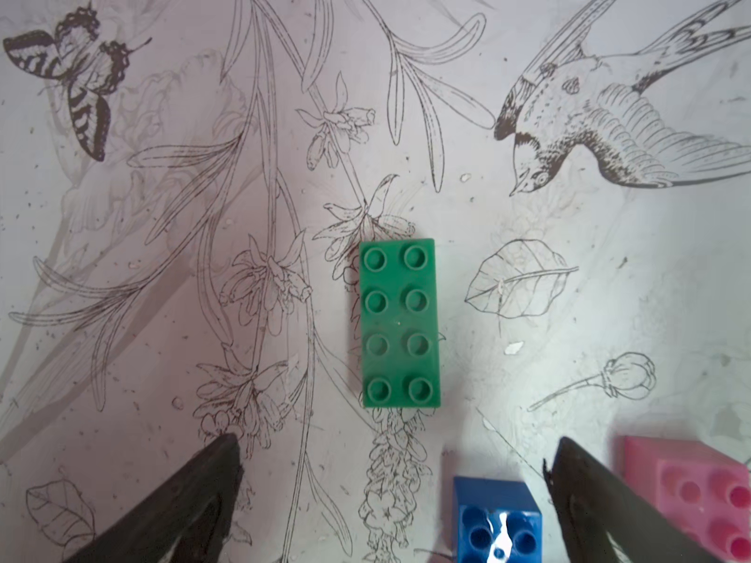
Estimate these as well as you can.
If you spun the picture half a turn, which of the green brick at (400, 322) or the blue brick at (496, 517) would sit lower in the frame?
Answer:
The green brick
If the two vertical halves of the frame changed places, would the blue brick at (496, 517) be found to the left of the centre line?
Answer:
Yes
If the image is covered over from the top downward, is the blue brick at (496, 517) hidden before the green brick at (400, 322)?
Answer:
No
